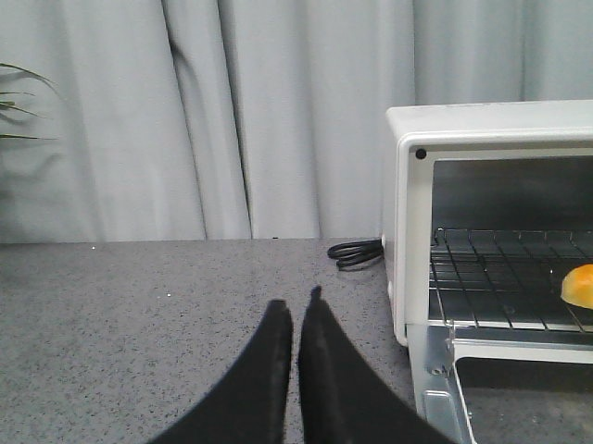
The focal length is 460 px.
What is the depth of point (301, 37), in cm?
62.3
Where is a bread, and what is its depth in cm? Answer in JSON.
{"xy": [577, 284], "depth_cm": 32.5}
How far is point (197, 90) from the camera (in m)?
0.652
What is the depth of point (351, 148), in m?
0.663
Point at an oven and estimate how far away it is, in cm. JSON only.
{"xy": [464, 291], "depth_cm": 45.8}
